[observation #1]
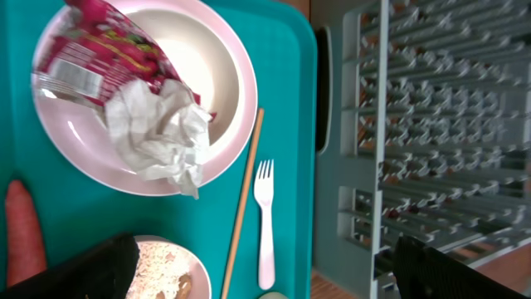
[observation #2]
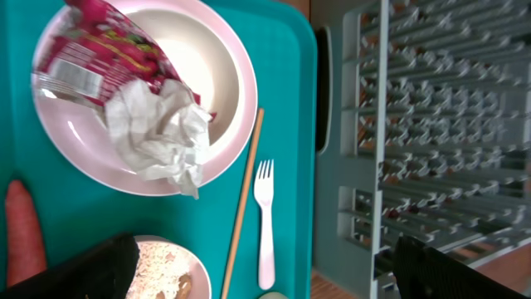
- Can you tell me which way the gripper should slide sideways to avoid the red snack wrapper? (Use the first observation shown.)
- Right
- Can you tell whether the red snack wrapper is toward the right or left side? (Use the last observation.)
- Left
